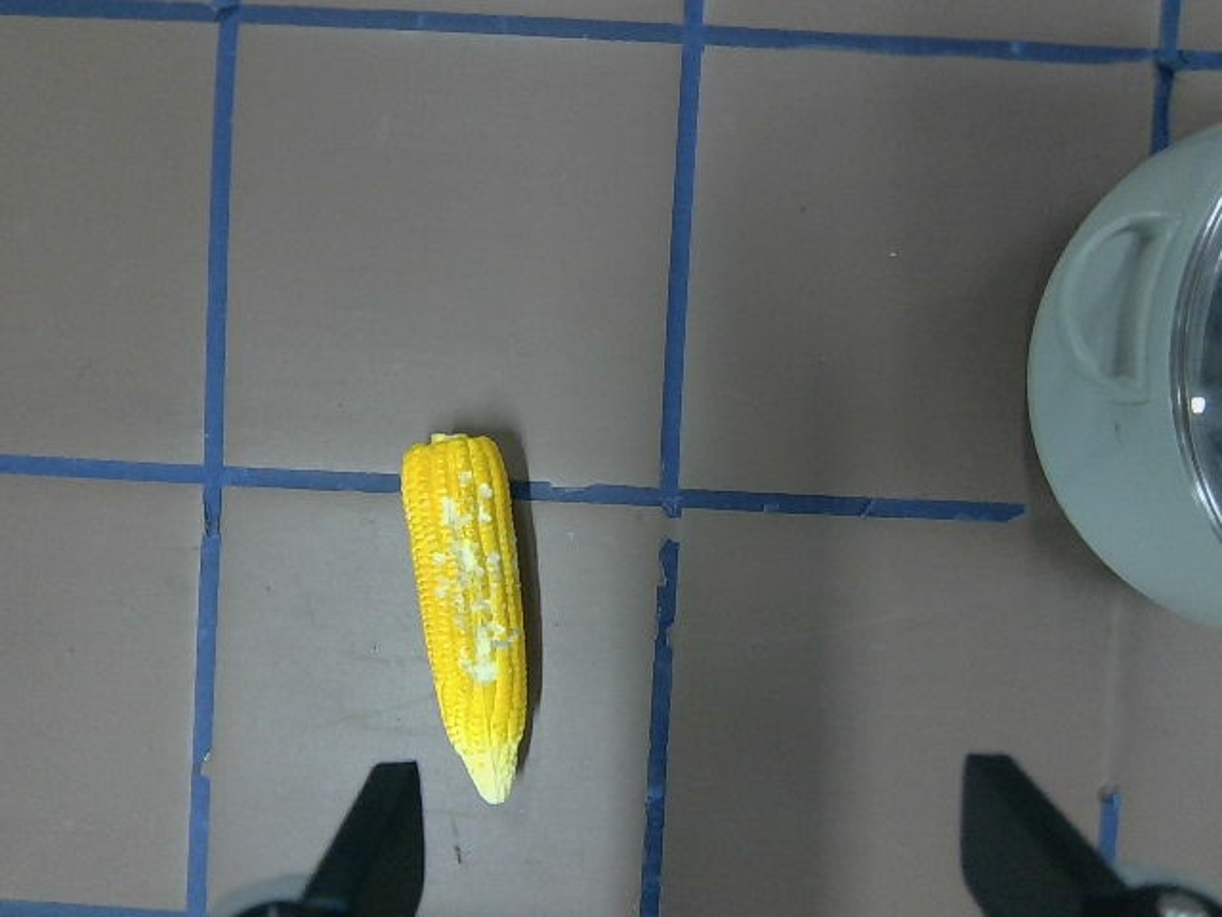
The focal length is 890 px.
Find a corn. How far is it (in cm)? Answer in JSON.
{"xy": [455, 486], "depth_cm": 41.7}
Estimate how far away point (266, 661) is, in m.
0.465
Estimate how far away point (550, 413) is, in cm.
46.1
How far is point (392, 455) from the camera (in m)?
0.462
